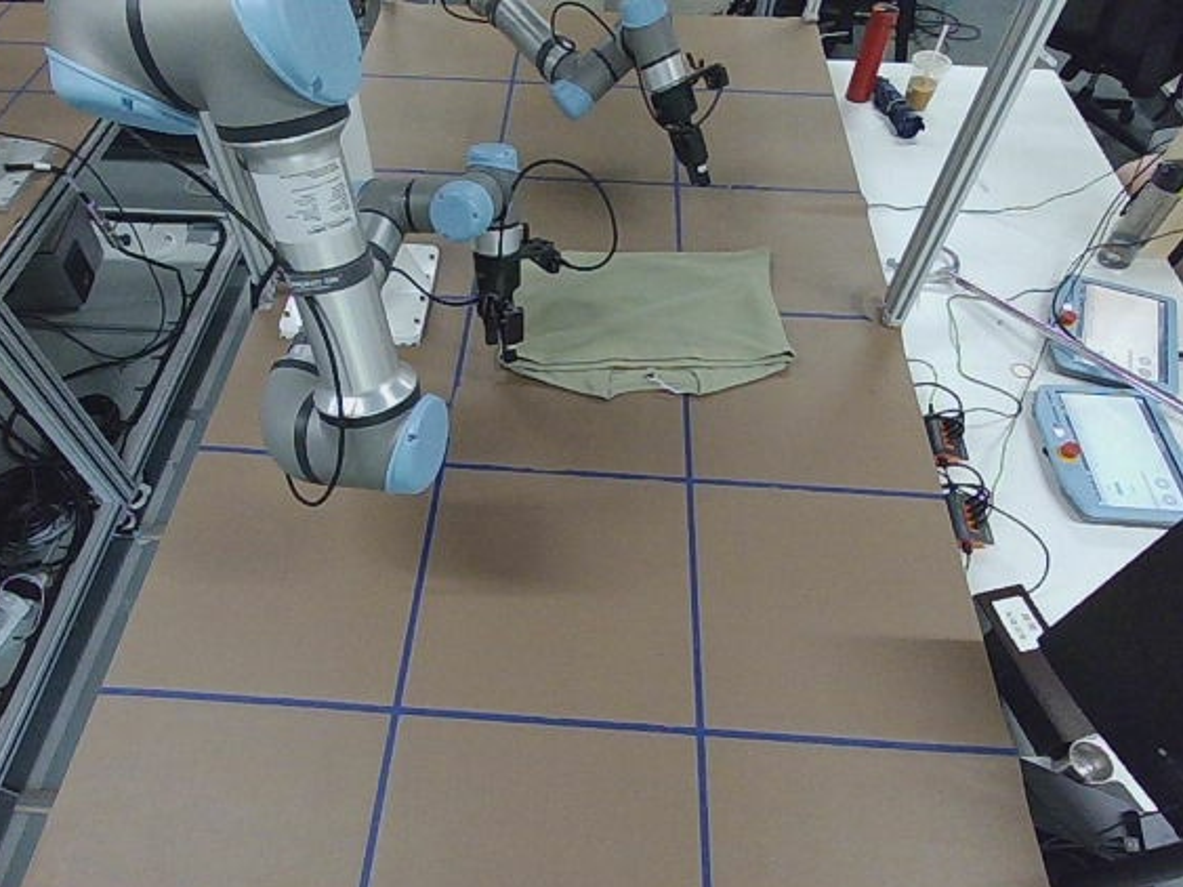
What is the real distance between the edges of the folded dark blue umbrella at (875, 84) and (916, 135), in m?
0.208
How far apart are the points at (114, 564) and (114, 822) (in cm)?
134.3
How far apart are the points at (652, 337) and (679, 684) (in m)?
0.656
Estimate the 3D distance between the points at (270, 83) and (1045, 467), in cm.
137.4
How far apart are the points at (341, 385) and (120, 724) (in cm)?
56.8
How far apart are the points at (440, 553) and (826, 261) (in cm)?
98.9
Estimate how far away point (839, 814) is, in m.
0.946
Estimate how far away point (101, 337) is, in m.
2.436
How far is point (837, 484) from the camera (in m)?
1.236
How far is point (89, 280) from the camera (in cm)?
251.4
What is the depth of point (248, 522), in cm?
118.7
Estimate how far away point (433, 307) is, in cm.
145.3
